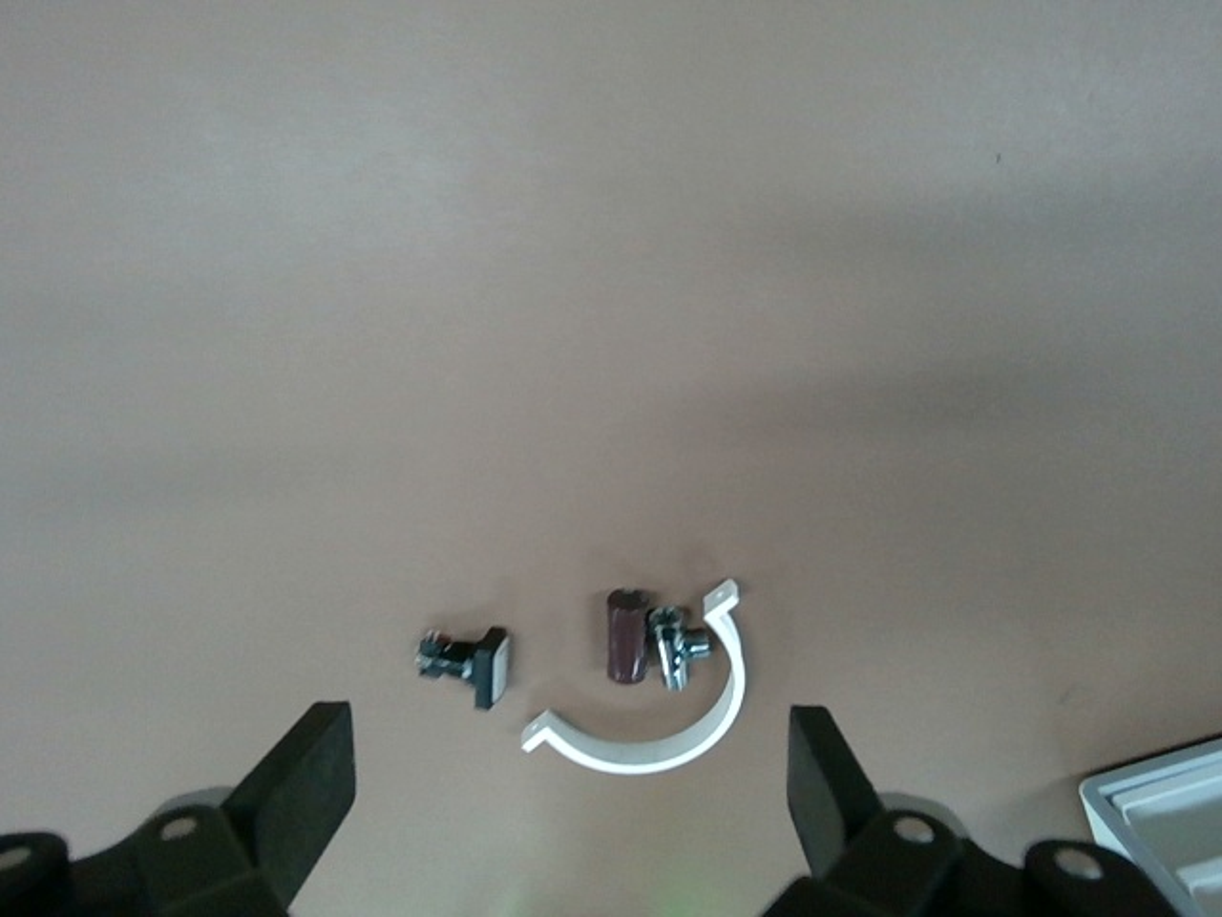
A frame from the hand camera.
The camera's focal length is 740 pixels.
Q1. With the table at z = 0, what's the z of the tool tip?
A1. 328 mm

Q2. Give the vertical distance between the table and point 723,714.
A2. 17 mm

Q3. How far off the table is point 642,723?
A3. 0 mm

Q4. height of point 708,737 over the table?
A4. 21 mm

